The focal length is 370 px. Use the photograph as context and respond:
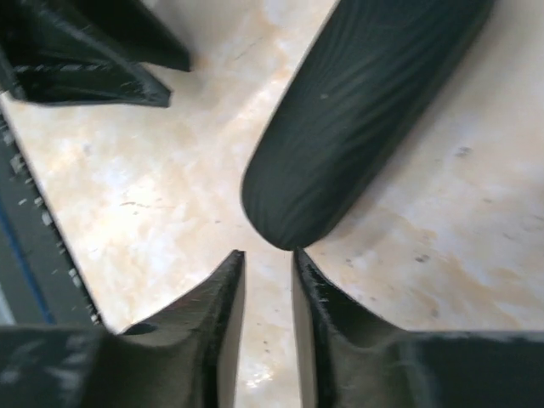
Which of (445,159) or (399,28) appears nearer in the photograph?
(399,28)

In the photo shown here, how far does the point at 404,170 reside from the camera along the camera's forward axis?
190mm

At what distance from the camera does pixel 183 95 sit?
0.836 feet

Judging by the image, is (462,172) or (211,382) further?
(462,172)

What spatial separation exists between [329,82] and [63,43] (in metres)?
0.138

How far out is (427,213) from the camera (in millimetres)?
187

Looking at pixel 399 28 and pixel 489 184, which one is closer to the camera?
pixel 399 28

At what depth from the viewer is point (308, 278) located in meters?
0.109

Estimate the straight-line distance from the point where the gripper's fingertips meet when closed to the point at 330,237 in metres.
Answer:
0.074

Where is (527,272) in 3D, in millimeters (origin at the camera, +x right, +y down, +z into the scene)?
(120, 32, 168)

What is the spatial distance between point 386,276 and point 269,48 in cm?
14.9

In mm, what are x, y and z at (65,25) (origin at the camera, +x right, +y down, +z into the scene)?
(-99, -86, 177)

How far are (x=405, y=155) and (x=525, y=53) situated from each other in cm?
6.7

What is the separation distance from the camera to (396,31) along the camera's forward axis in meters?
0.151

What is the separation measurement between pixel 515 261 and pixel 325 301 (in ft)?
0.421

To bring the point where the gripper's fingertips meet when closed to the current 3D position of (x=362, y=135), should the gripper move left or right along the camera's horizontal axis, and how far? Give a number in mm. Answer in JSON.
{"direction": "right", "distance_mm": 42}

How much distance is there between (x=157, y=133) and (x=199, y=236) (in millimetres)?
81

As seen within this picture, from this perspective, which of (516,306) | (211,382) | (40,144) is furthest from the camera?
(40,144)

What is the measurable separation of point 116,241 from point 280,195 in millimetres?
179

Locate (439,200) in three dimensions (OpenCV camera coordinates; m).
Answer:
(0.084, -0.002, 0.184)

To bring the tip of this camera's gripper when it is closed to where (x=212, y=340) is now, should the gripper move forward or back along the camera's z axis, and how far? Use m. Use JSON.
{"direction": "back", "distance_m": 0.075}

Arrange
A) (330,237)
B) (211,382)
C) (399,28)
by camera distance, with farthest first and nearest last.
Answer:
(330,237), (399,28), (211,382)

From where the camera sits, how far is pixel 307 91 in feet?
0.570

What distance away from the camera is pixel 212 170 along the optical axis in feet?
0.817

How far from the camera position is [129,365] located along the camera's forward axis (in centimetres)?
4.1

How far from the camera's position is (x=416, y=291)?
193 millimetres

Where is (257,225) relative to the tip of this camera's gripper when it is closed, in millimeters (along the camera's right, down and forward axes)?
(-7, -10, 50)
